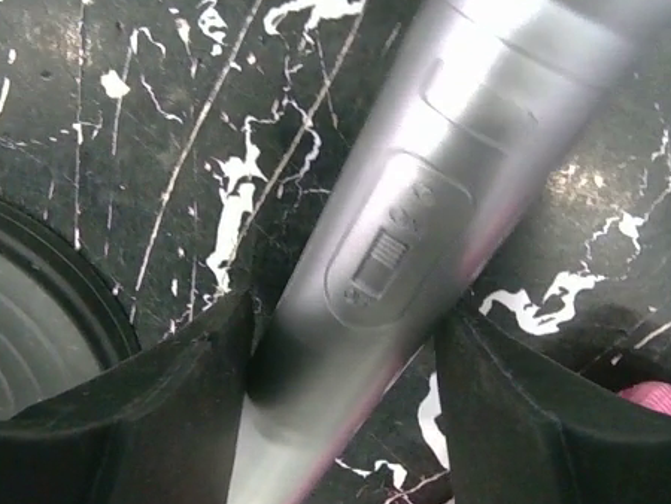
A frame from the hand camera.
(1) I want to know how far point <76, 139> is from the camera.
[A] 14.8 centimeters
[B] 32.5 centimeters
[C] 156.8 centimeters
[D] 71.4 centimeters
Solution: A
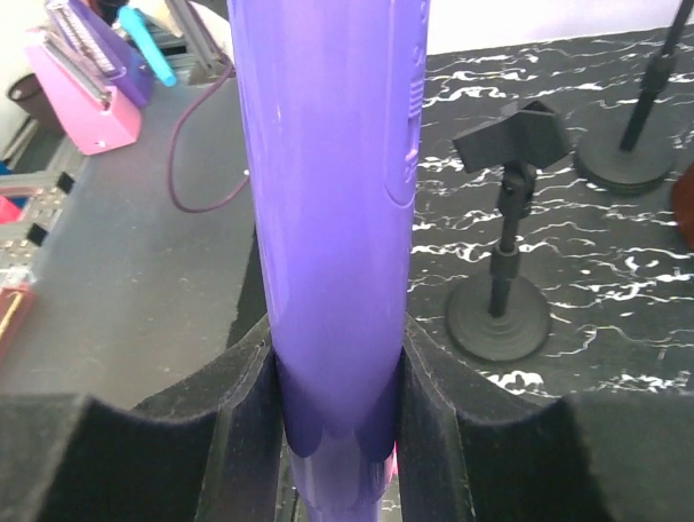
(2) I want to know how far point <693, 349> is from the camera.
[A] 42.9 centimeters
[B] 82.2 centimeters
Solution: A
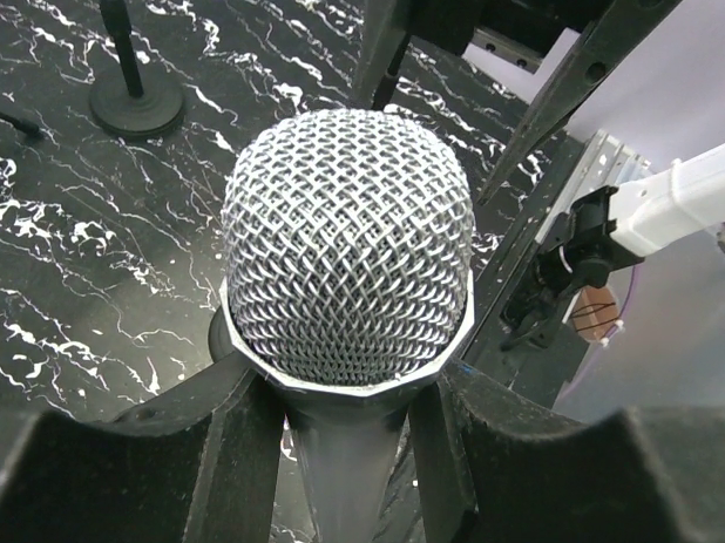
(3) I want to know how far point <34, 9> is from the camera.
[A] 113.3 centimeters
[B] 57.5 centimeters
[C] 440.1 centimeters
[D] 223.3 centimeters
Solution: B
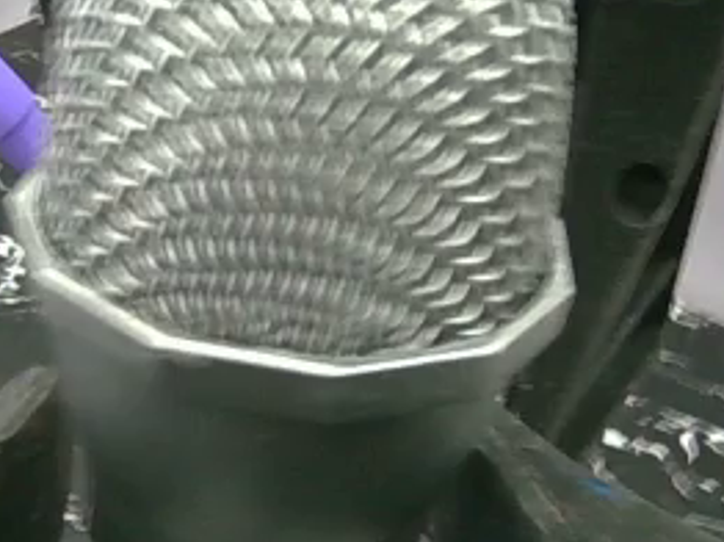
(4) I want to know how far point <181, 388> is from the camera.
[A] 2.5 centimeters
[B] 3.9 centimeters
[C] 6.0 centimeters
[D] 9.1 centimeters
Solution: D
